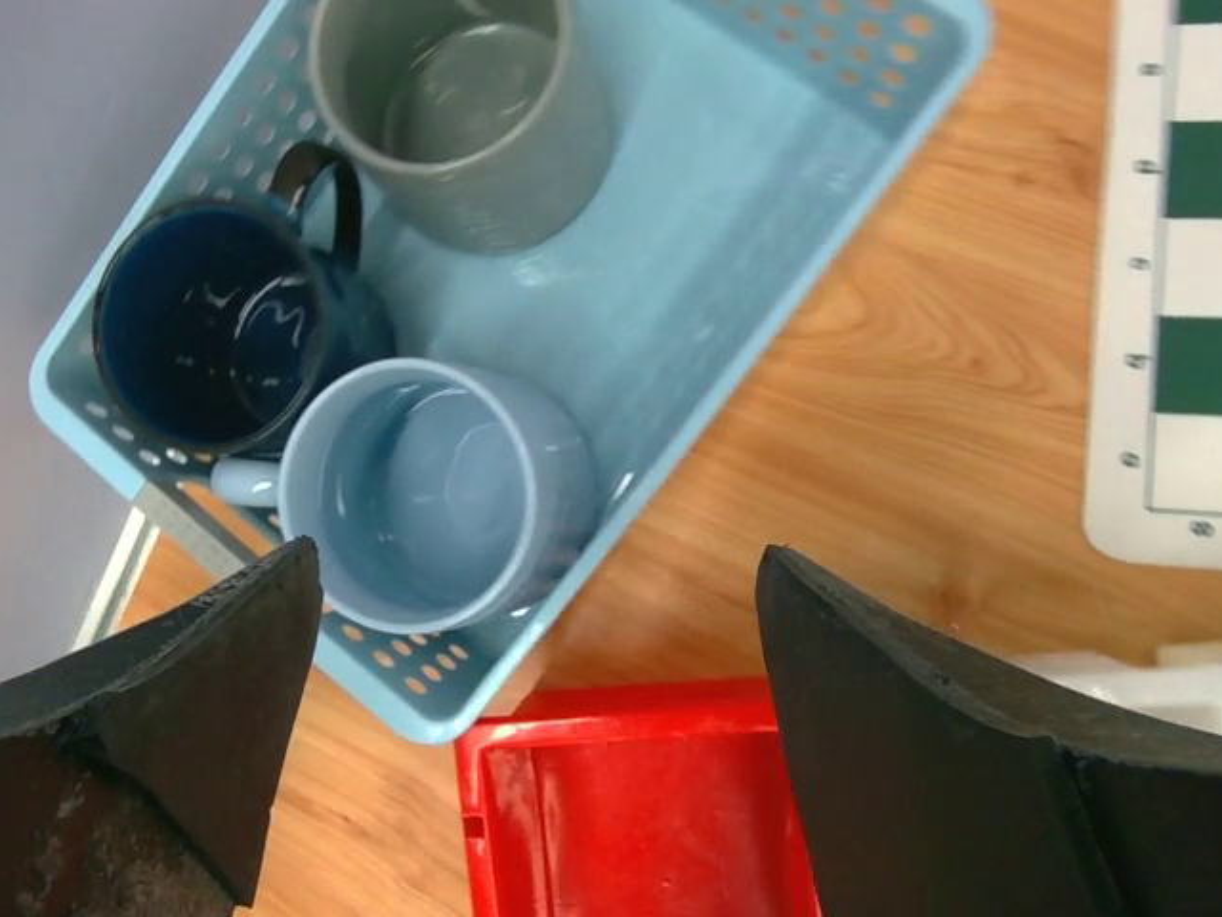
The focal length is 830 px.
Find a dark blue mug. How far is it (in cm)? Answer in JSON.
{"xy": [241, 316], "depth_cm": 33.7}
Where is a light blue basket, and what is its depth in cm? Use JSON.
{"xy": [781, 96], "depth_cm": 33.0}
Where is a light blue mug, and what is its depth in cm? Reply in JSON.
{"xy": [432, 478], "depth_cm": 33.9}
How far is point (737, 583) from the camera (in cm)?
33.6
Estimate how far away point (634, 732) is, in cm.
26.5
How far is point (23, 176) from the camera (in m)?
0.293
